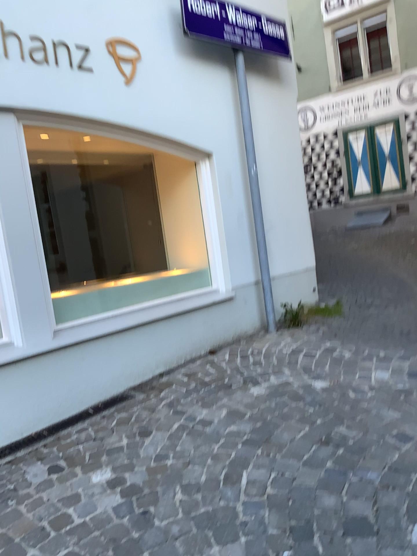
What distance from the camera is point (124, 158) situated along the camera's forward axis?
13.1 ft

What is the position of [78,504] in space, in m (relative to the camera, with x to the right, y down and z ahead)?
(-0.54, 0.97, 1.94)

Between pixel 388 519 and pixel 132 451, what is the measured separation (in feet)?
3.89

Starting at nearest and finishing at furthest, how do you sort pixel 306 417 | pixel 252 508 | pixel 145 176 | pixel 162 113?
1. pixel 252 508
2. pixel 306 417
3. pixel 162 113
4. pixel 145 176

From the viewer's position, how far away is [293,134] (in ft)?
14.8

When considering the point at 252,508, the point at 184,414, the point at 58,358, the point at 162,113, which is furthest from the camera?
the point at 162,113

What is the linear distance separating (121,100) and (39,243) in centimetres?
115

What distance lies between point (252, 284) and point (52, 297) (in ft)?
5.72

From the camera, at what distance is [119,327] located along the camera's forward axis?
3082mm

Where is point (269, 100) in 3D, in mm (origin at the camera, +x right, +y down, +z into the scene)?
(568, -1581, 4254)

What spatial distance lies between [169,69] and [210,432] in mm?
2591

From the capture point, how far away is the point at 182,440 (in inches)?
90.2

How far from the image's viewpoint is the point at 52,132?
9.86 feet

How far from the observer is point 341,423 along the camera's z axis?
2254 millimetres

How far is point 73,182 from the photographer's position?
12.4ft

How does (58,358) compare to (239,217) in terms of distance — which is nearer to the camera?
(58,358)

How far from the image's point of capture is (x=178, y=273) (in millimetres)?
3826

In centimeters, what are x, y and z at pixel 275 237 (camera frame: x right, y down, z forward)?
(63, -32, 425)

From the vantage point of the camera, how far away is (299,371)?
2922mm

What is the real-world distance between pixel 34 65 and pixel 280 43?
7.59 feet

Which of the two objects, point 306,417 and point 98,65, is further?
point 98,65

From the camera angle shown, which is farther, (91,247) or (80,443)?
(91,247)

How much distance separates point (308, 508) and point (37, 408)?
165 cm
